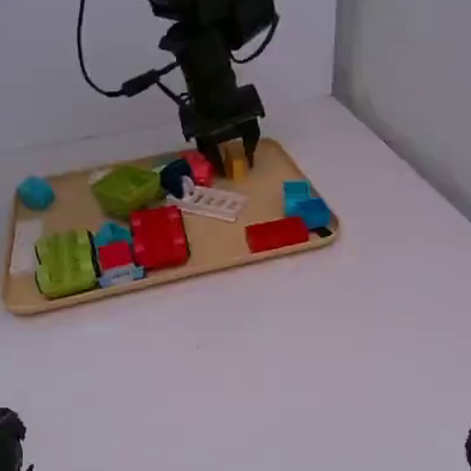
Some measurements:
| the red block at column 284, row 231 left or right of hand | Right |
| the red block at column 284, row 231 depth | 52 cm |
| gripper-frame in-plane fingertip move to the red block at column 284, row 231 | Right by 4 cm / down by 13 cm |
